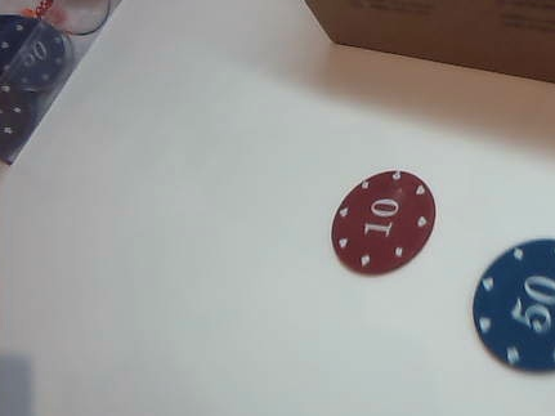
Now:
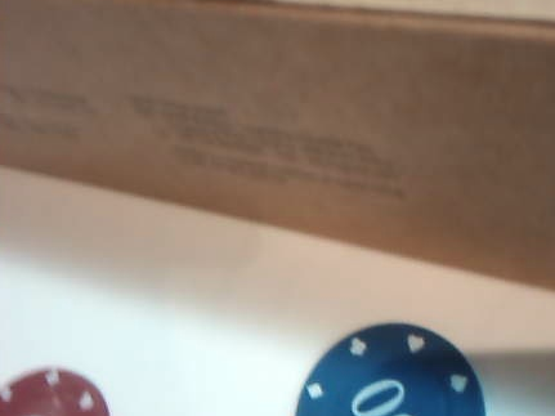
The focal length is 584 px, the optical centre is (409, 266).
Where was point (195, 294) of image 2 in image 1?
[493, 127]
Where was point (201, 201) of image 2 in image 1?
[503, 62]
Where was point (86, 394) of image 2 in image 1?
[419, 186]
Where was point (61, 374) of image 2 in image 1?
[402, 174]
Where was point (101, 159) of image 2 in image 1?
[440, 30]
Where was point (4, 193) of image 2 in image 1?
[355, 63]
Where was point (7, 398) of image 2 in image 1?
[365, 187]
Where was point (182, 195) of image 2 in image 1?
[490, 58]
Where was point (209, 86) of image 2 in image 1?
out of view
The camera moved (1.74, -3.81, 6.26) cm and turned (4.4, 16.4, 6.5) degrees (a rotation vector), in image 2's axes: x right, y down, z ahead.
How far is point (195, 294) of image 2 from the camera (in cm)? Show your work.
In image 1: (493, 127)
Lens distortion: small
With the camera's turn undone = (493, 127) rotated by (-4.4, -16.4, -6.5) degrees = (311, 174)
Disparity in y = 174 - 294 = -120 px
Pixels from centre = 174 - 266 = -92 px
Depth = (focal length · move down - pixels from centre · move ahead) / disparity = (584 · (-3.81) - (-92) · 6.26) / (-120) = (-2225.04 - (-575.92)) / (-120) = -1649.12 / (-120) = 13.7 cm
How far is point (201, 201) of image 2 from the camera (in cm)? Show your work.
In image 1: (503, 62)
Lens distortion: small
With the camera's turn undone = (503, 62) rotated by (-4.4, -16.4, -6.5) degrees = (314, 112)
Disparity in x = 314 - 201 = 113 px
Pixels from centre = 314 - 409 = -95 px
Depth = (focal length · move right - pixels from centre · move ahead) / disparity = (584 · 1.74 - (-95) · 6.26) / 113 = (1016.16 - (-594.7)) / 113 = 1610.86 / 113 = 14.3 cm
